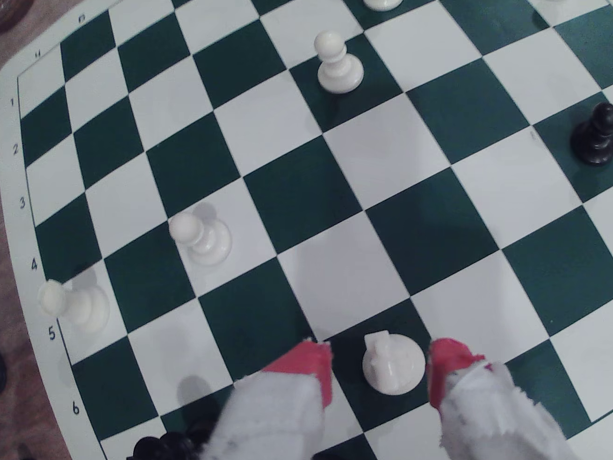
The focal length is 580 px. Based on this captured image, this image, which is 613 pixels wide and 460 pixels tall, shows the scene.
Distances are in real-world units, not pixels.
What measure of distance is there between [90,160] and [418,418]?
185 millimetres

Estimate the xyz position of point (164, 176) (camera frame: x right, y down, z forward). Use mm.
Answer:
(-62, -23, 239)

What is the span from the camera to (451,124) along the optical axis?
0.698 feet

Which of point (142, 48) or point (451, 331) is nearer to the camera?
point (451, 331)

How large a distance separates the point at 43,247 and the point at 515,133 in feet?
0.711

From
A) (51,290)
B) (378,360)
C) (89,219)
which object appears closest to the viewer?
(378,360)

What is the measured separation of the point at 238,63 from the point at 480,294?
0.468 feet

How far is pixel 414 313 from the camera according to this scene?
199 mm

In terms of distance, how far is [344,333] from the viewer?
0.665 ft

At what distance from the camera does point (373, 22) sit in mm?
234

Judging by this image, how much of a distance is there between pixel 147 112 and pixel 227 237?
3.10 inches

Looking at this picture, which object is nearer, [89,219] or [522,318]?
[522,318]

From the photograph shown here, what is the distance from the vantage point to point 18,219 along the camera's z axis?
0.258 meters

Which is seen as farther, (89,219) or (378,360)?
(89,219)

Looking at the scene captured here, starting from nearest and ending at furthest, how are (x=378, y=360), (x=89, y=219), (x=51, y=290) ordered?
(x=378, y=360), (x=51, y=290), (x=89, y=219)

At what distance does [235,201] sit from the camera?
227 millimetres

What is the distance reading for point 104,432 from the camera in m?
0.218

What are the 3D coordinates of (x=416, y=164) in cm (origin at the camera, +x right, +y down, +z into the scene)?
(4.1, -2.5, 21.2)

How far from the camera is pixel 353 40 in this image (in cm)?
23.4

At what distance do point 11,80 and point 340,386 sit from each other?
0.864ft

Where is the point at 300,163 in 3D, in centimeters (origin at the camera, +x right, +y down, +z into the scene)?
(-0.3, -2.6, 22.4)

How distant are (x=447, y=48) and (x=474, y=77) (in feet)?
0.059

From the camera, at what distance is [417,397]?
191 millimetres
